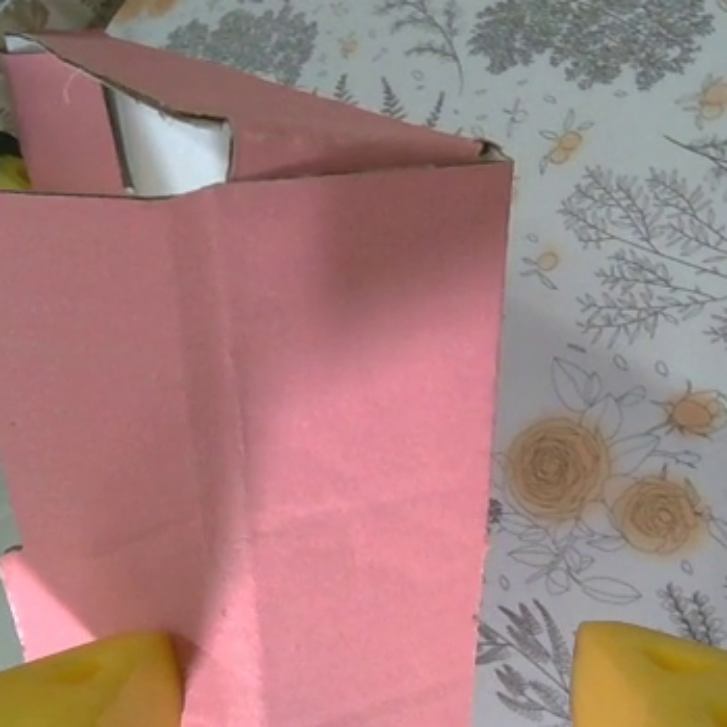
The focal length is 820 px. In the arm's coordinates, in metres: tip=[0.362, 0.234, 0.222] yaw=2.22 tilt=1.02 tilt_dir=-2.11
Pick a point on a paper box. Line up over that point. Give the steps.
Paper box: at (234, 313)
Going straight down, the gripper lands at: (372, 665)
Error right in the picture ≈ 0.010 m (measured parallel to the ground, though from here the point appears left of the landing spot)
Error up in the picture ≈ 0.024 m
Picture right, in the arm's axes = (cos(yaw), sin(yaw)) = (cos(2.22), sin(2.22)) = (-0.605, 0.797)
Picture up, in the arm's axes = (-sin(yaw), cos(yaw)) = (-0.797, -0.605)
Move = error right × picture right + error up × picture up = 0.010 × (-0.605, 0.797) + 0.024 × (-0.797, -0.605) = (-0.025, -0.007) m
Target = tip + move = (0.362, 0.234) + (-0.025, -0.007) = (0.337, 0.227) m
Distance to move = √((-0.025)² + (-0.007)²) = 0.026 m
Lined up before the move (within 0.02 m)? 0.026 ≥ 0.02, so no
